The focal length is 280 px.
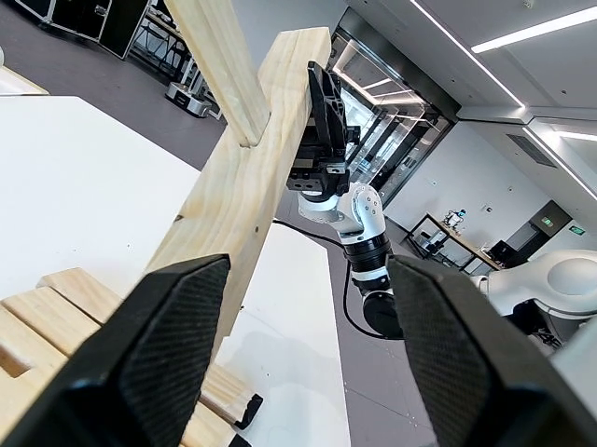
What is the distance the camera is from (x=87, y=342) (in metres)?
0.053

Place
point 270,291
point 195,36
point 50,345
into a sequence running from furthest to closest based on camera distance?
point 270,291 → point 50,345 → point 195,36

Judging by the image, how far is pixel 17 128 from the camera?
41.8cm

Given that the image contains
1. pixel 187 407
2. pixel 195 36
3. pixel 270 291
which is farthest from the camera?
pixel 270 291

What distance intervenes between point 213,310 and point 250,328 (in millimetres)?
316

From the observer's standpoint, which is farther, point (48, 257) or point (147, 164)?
point (147, 164)

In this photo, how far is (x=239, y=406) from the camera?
275mm

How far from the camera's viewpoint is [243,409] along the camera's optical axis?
0.902 ft

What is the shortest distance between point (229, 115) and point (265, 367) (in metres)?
0.295

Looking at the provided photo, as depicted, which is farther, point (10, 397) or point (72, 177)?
point (72, 177)

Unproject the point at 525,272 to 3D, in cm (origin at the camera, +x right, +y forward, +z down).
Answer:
(20.6, 26.5, 2.7)

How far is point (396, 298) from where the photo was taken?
0.093 m

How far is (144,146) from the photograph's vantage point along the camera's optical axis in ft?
2.005

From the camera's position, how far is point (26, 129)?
1.407 feet

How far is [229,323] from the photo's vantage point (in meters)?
0.140

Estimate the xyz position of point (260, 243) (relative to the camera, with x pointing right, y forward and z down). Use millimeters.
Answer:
(-24, 155, 0)

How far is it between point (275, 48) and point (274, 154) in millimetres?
118

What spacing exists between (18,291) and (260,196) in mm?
270

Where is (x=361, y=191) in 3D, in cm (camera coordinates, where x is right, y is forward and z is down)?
(7.1, 35.2, -6.6)

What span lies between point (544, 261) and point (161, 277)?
313 millimetres

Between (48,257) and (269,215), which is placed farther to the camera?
(48,257)

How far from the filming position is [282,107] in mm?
197

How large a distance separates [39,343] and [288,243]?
0.482 metres
